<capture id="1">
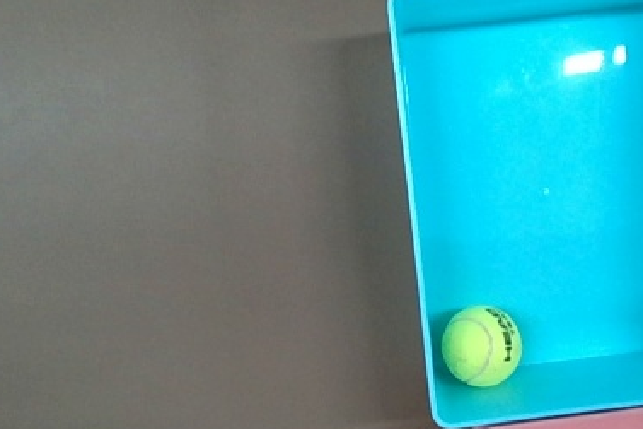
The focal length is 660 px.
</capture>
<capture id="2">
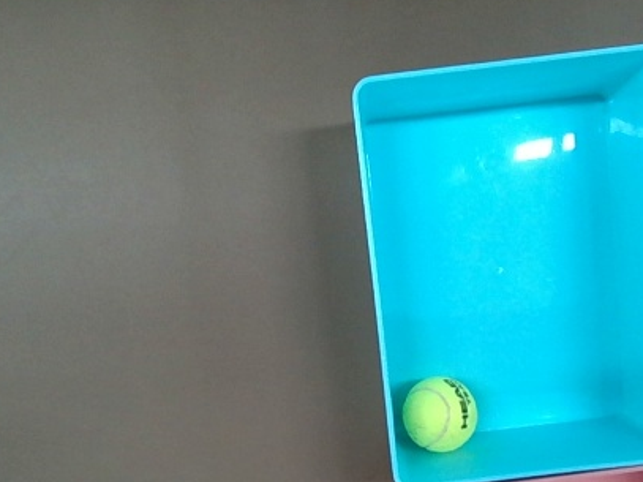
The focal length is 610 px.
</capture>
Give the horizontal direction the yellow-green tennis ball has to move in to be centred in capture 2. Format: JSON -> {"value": "left"}
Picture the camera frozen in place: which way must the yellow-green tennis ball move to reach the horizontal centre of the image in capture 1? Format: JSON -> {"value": "left"}
